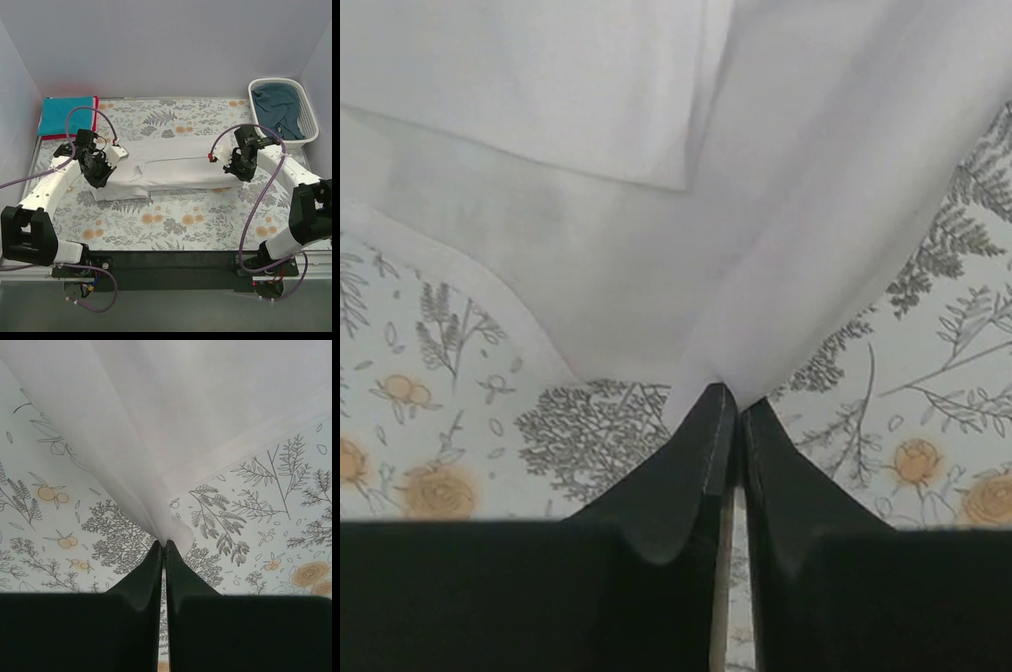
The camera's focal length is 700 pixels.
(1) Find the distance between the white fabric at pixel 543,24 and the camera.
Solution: The white fabric at pixel 543,24 sits about 19.9 centimetres away.
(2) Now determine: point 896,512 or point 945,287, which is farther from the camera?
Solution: Point 896,512, I'd say.
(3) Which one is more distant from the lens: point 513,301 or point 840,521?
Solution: Point 513,301 is the more distant one.
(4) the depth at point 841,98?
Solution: Maybe 20.0 centimetres.
